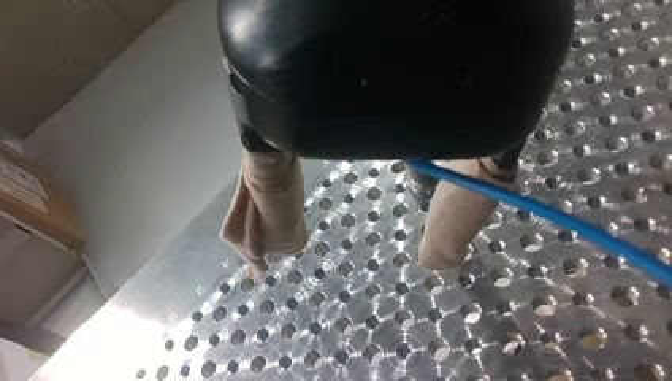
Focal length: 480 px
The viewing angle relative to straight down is 44°.
